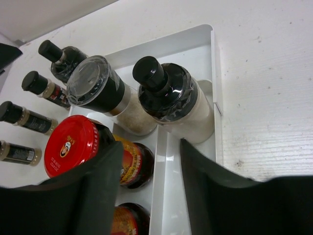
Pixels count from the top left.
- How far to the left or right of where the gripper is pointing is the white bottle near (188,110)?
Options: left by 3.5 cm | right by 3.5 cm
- right by 3.5 cm
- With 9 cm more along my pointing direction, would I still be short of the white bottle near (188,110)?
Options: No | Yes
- No
